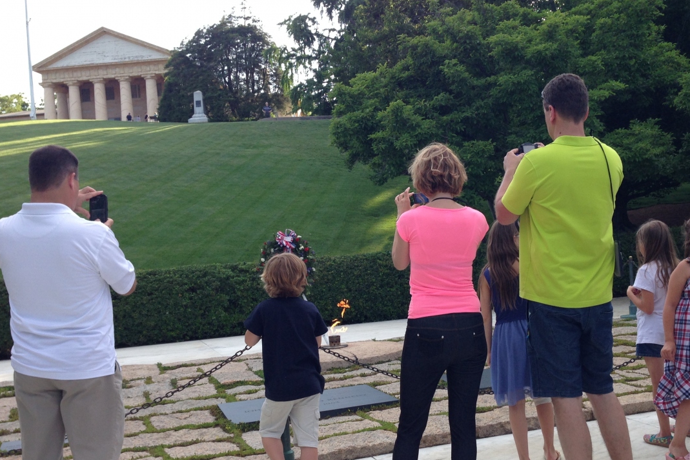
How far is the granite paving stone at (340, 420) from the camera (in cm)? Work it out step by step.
Opposite edges: (318, 423), (360, 416)
Actual size ≈ 36.1 cm
Size in the image = √((360 − 318)² + (423 − 416)²) = 43 px
Focal length ≈ 670 px
Depth = focal length × actual size ÷ size in the image = 670 × 36.1 ÷ 43 = 562.5 cm
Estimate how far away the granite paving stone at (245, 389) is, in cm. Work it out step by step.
Opposite edges: (225, 392), (263, 385)
Actual size ≈ 40.4 cm
Size in the image = √((263 − 225)² + (392 − 385)²) = 39 px
Depth = focal length × actual size ÷ size in the image = 670 × 40.4 ÷ 39 = 694.1 cm
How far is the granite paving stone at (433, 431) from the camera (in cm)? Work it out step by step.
Opposite edges: (434, 415), (434, 445)
Actual size ≈ 22.7 cm
Size in the image = 445 − 415 = 30 px
Depth = focal length × actual size ÷ size in the image = 670 × 22.7 ÷ 30 = 507.0 cm
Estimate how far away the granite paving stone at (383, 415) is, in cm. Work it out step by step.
Opposite edges: (368, 415), (400, 409)
Actual size ≈ 27.8 cm
Size in the image = √((400 − 368)² + (415 − 409)²) = 33 px
Depth = focal length × actual size ÷ size in the image = 670 × 27.8 ÷ 33 = 564.4 cm
